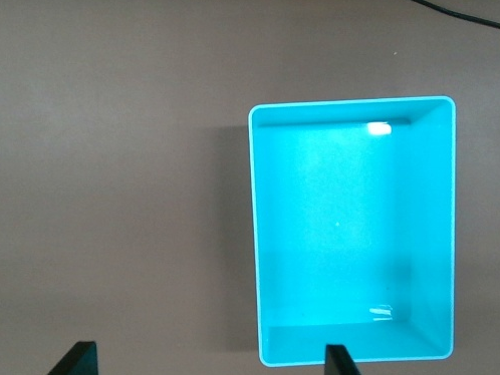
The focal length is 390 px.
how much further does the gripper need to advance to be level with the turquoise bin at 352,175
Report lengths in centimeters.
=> roughly 39.3 cm
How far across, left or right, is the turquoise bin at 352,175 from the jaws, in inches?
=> right: 6.8 in
